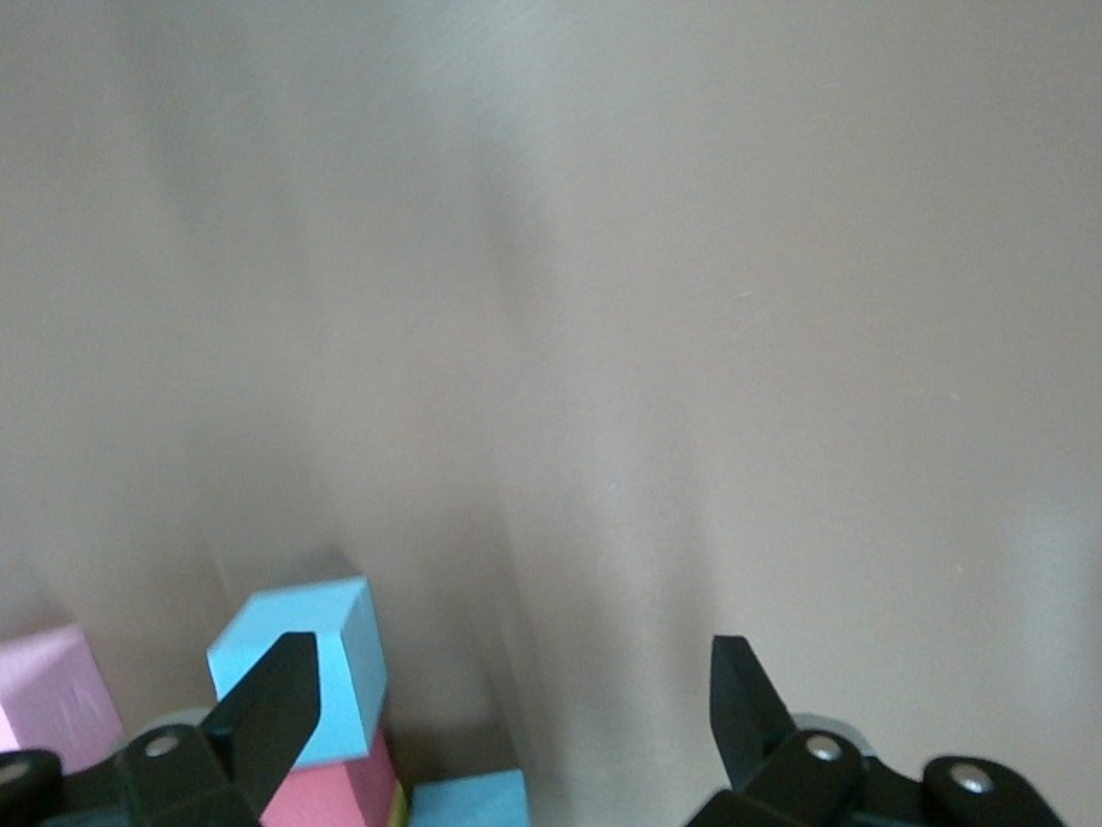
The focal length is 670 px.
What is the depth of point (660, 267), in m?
0.332
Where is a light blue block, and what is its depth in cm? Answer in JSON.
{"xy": [484, 800], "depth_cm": 35.5}
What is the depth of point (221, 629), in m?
0.343
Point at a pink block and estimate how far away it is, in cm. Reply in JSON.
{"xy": [55, 702], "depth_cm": 30.9}
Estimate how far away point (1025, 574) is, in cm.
38.1
